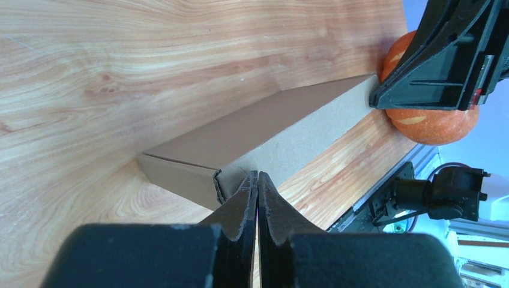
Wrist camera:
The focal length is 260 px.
Is the cardboard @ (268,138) left or right of the gripper, and by how much (millimetres)?
Right 7 millimeters
How much further along its pointing direction must the tool tip go to reach the level of the cardboard (millimetres)?
Roughly 28 millimeters
